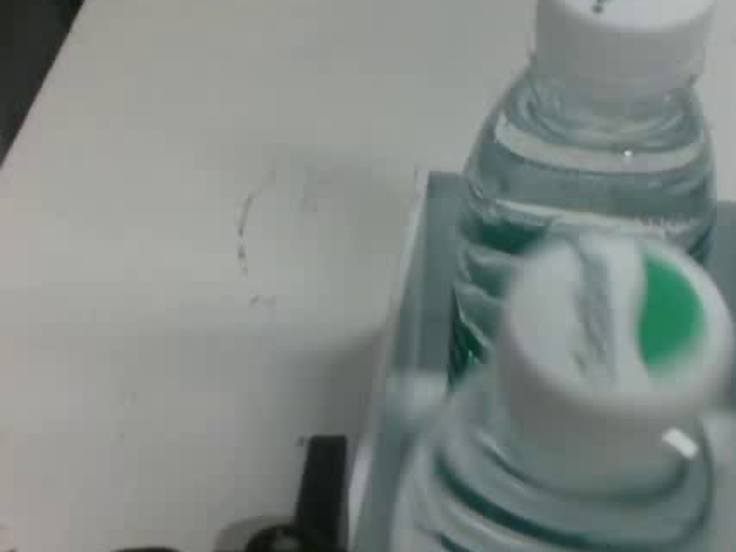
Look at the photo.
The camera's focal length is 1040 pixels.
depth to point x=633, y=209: 22.1 cm
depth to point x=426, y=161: 42.4 cm
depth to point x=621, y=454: 18.9 cm
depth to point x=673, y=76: 19.4 cm
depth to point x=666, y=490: 20.2 cm
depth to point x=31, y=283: 39.3 cm
